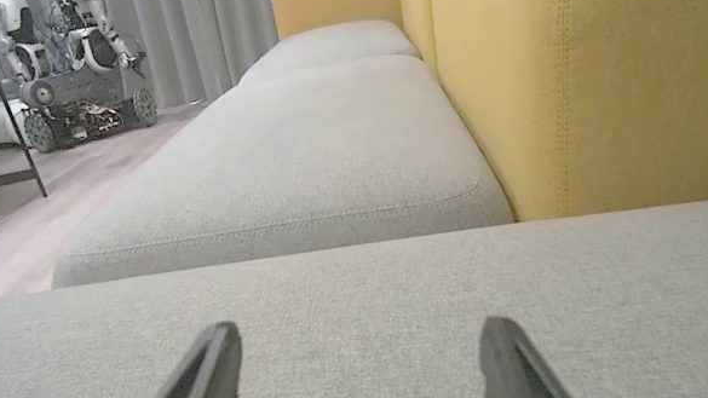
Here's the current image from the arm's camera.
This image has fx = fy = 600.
depth reading for the surface at <462, 236> (millimeters) = 468
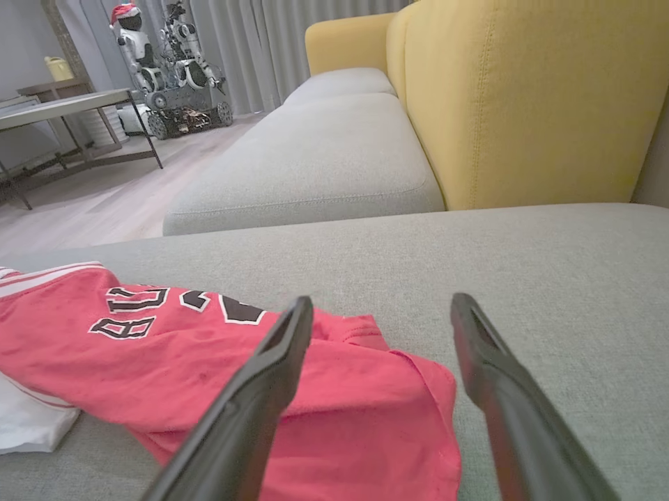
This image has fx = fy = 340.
depth reading for the red hem near <376, 390> (millimeters) = 180
